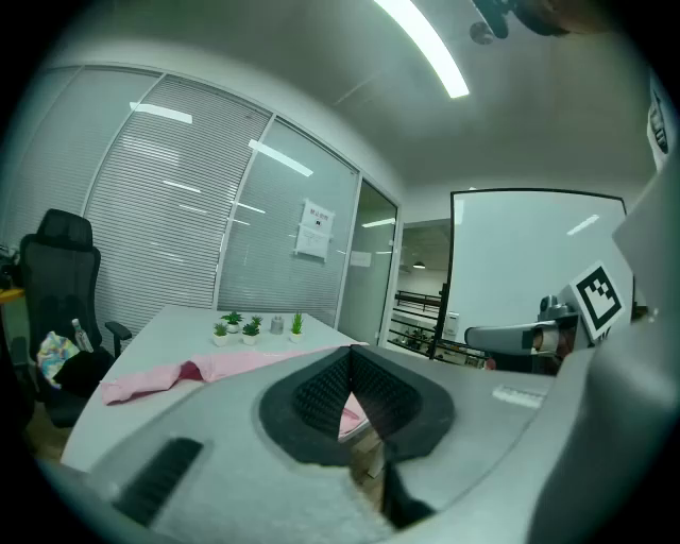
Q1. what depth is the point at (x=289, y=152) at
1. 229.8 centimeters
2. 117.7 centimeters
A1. 2.

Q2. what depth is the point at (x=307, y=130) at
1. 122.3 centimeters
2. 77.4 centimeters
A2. 1.

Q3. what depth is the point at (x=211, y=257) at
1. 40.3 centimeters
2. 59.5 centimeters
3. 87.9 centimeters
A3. 3.

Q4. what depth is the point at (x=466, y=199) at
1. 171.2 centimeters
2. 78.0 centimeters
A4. 2.

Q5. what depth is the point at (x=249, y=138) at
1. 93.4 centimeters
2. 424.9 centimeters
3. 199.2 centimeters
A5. 1.

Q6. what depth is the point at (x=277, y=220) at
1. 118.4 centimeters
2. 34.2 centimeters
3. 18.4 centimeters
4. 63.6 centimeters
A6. 1.

